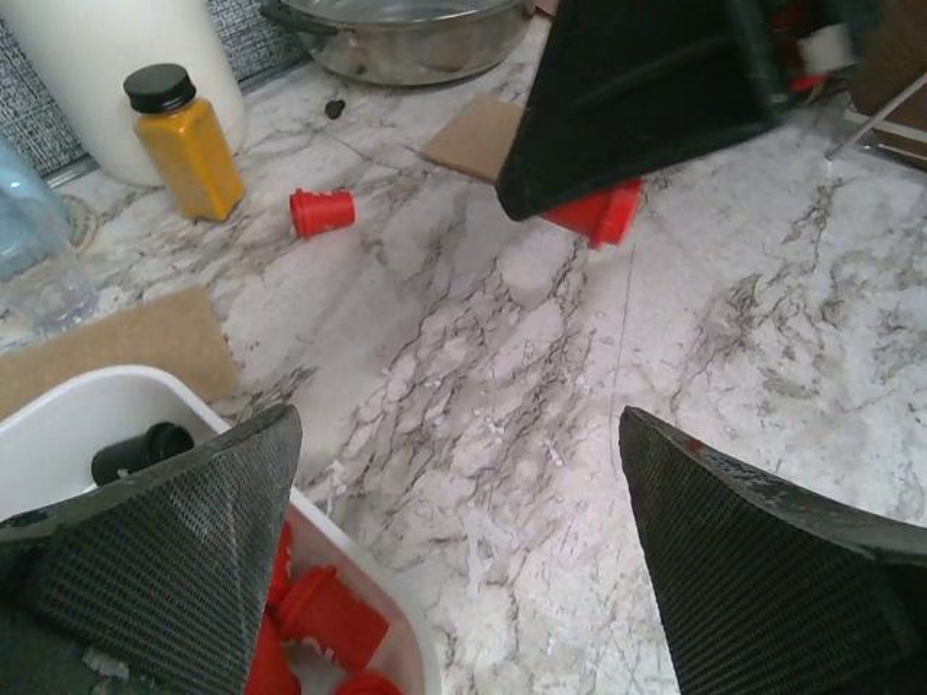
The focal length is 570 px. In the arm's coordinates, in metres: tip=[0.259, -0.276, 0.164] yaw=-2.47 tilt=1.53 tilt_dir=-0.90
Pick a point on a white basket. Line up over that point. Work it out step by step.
White basket: pixel (49, 442)
Where the gripper would land: (460, 585)
Gap right in the image ~ -0.206 m
Gap up in the image ~ 0.058 m
Image right, in the arm's axes = (cos(yaw), sin(yaw)) = (cos(-2.47), sin(-2.47)) = (-0.783, -0.622)
Image up, in the arm's axes = (-sin(yaw), cos(yaw)) = (0.622, -0.783)
Move = gap right * image right + gap up * image up = -0.206 * (-0.783, -0.622) + 0.058 * (0.622, -0.783) = (0.197, 0.083) m
Target = tip + move = (0.259, -0.276) + (0.197, 0.083) = (0.456, -0.193) m
Length of the move = sqrt(0.197**2 + 0.083**2) = 0.214 m
Already lined up (within 0.02 m)? 0.214 >= 0.02, so no
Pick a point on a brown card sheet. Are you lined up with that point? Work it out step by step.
Brown card sheet: pixel (171, 333)
Where the gripper would land: (460, 585)
Gap right in the image ~ -0.189 m
Gap up in the image ~ 0.156 m
Image right, in the arm's axes = (cos(yaw), sin(yaw)) = (cos(-2.47), sin(-2.47)) = (-0.783, -0.622)
Image up, in the arm's axes = (-sin(yaw), cos(yaw)) = (0.622, -0.783)
Move = gap right * image right + gap up * image up = -0.189 * (-0.783, -0.622) + 0.156 * (0.622, -0.783) = (0.245, -0.005) m
Target = tip + move = (0.259, -0.276) + (0.245, -0.005) = (0.504, -0.281) m
Length of the move = sqrt(0.245**2 + (-0.005)**2) = 0.245 m
Lined up (within 0.02 m)? 0.245 >= 0.02, so no
